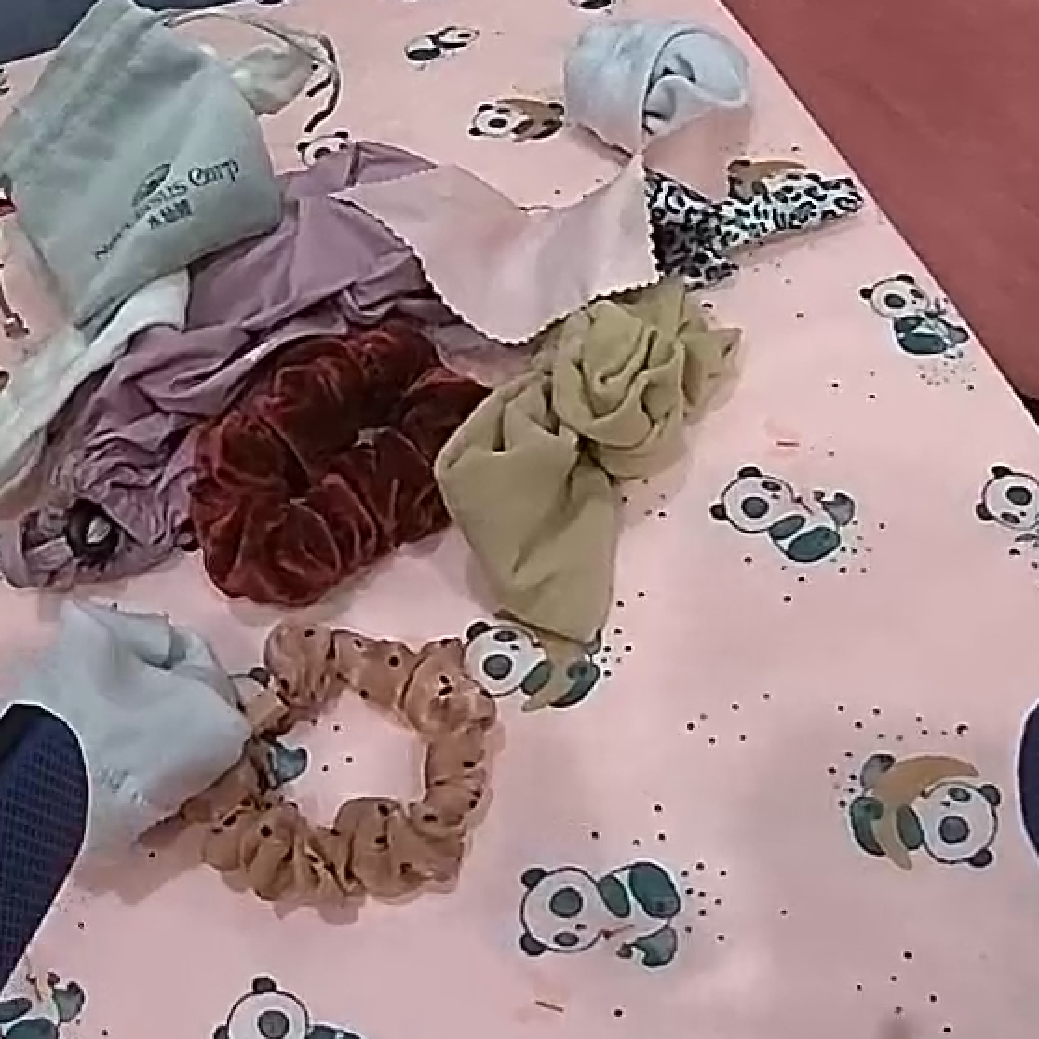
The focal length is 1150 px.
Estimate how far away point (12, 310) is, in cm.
37.5
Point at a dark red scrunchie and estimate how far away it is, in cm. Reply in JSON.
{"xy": [317, 470], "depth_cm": 28.8}
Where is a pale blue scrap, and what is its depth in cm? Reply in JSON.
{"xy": [148, 701], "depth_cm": 22.6}
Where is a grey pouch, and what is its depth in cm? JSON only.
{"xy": [136, 170], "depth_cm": 30.5}
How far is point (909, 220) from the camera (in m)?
0.566
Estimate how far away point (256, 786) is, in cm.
24.7
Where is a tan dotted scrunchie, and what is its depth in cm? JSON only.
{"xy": [352, 766], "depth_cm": 25.5}
